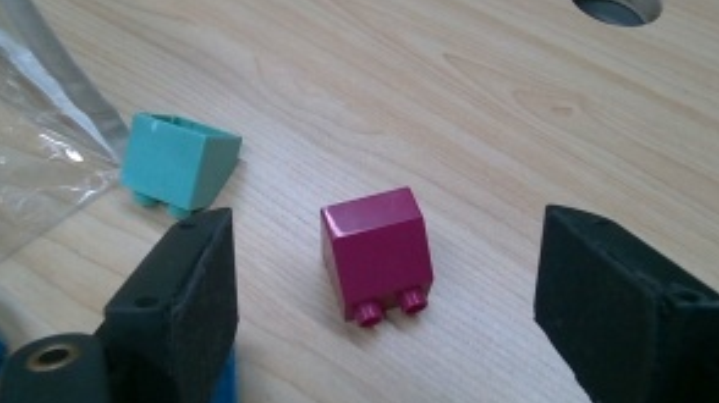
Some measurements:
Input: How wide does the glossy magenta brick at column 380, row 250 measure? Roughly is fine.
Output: 3 cm
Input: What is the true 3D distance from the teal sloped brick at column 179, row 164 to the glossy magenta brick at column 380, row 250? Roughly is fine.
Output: 8 cm
